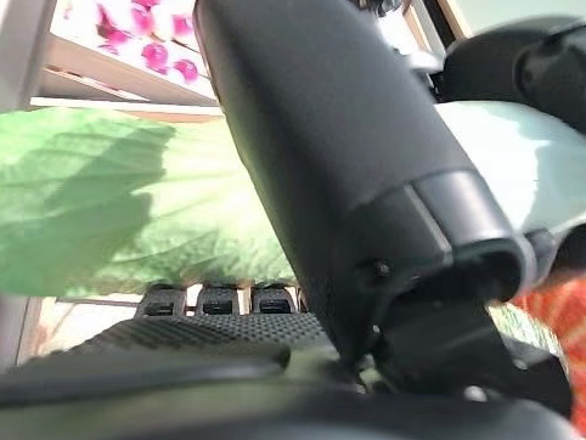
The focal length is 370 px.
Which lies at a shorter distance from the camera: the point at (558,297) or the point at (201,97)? The closer one is the point at (558,297).
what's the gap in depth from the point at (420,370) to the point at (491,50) The point at (491,50) is 120mm farther back.
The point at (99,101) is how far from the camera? That's 598mm.
